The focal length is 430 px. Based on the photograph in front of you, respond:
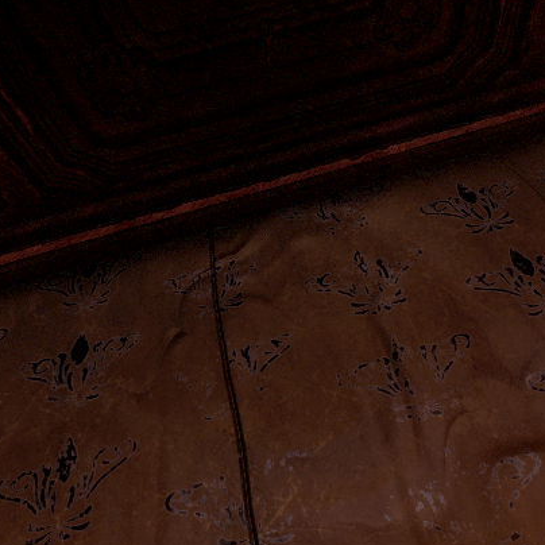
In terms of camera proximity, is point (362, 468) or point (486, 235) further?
point (486, 235)

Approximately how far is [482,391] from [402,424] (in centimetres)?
23

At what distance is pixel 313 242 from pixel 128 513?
94 cm

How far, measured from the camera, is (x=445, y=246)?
53.4 inches

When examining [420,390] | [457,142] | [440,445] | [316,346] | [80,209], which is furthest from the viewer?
[80,209]

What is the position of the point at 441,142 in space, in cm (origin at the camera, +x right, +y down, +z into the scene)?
(62, -47, 153)

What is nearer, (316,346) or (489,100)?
(316,346)

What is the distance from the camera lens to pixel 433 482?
3.17ft

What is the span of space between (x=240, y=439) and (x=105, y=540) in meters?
0.38

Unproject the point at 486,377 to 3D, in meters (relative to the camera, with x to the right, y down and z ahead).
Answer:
(0.57, 0.28, 1.08)

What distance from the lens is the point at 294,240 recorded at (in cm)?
150

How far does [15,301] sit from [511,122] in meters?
1.87

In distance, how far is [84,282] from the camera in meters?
1.57

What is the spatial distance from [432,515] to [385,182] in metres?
1.10

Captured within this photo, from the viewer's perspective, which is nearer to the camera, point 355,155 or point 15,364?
point 15,364

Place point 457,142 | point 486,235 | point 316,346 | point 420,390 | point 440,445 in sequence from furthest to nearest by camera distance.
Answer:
point 457,142 → point 486,235 → point 316,346 → point 420,390 → point 440,445

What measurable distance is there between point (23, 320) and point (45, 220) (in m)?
0.38

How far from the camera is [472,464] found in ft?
3.18

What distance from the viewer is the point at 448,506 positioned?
931 mm

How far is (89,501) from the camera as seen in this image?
111cm

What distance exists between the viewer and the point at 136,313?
4.73 ft

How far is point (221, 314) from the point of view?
1.37 meters

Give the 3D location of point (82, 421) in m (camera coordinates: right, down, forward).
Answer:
(-0.52, 0.42, 1.25)
